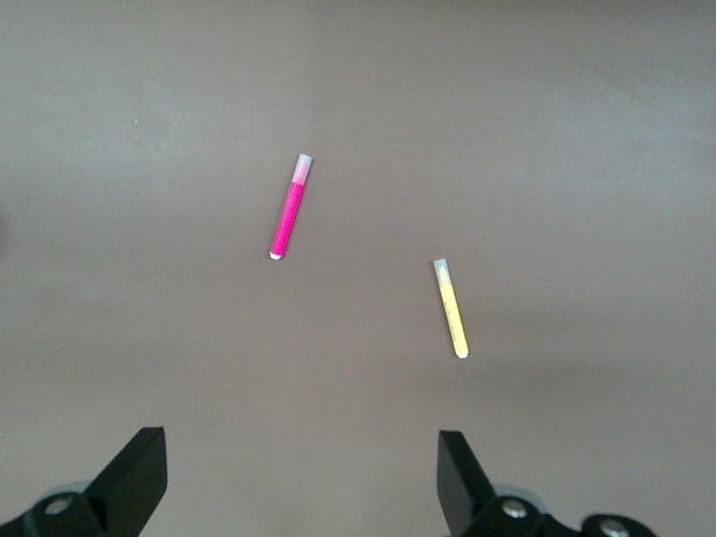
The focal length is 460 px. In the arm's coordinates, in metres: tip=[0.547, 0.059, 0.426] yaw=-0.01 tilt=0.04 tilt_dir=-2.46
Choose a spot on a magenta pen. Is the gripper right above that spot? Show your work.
Magenta pen: at (303, 162)
Spot straight below the gripper: (334, 272)
Error right in the image ≈ -0.036 m
Error up in the image ≈ 0.137 m
Image right, in the arm's axes = (cos(yaw), sin(yaw)) = (cos(-0.01), sin(-0.01)) = (1.000, -0.010)
Image up, in the arm's axes = (-sin(yaw), cos(yaw)) = (0.010, 1.000)
Move = error right × image right + error up × image up = -0.036 × (1.000, -0.010) + 0.137 × (0.010, 1.000) = (-0.035, 0.137) m
New position = tip + move = (0.547, 0.059) + (-0.035, 0.137) = (0.512, 0.196) m
Distance to move = √((-0.035)² + 0.137²) = 0.141 m
Lined up (within 0.02 m)? 0.141 ≥ 0.02, so no
